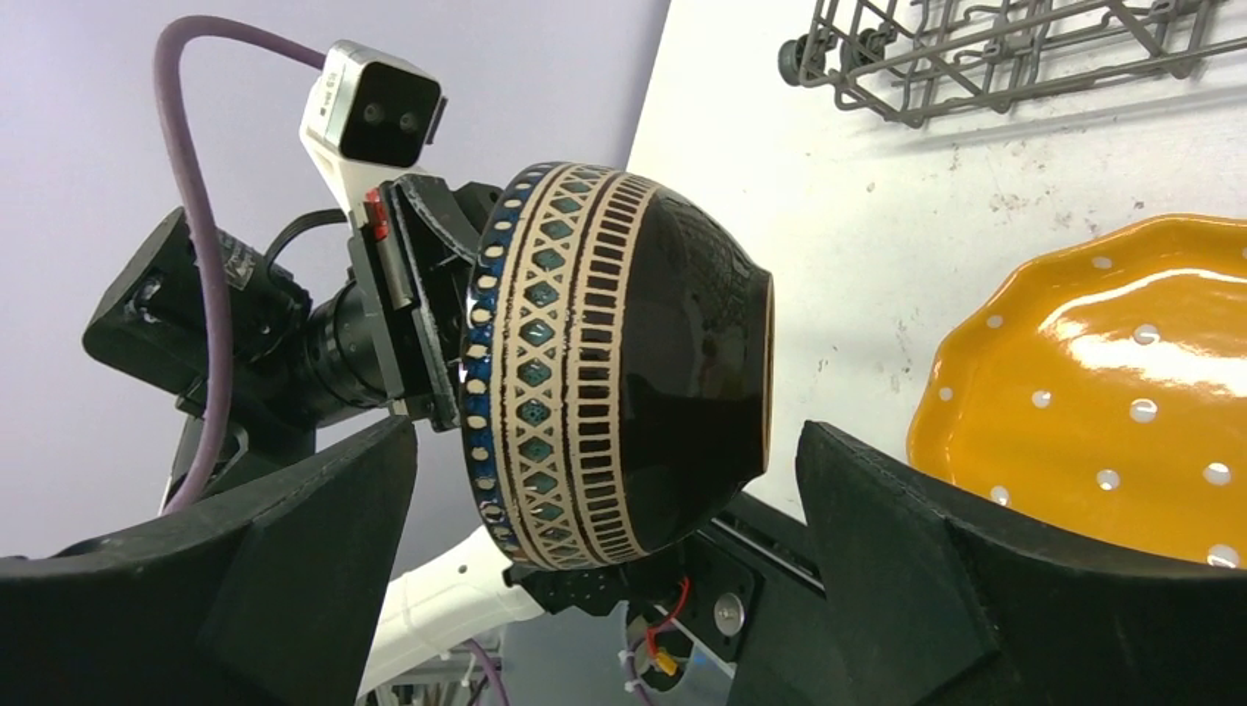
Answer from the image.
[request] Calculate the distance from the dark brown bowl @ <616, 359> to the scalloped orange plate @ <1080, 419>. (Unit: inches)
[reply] 9.6 inches.
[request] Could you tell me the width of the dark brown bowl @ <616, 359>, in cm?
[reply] 6.9 centimetres.
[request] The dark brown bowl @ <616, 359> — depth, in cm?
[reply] 12.7 centimetres.
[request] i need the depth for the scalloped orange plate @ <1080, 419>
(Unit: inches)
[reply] 10.6 inches.
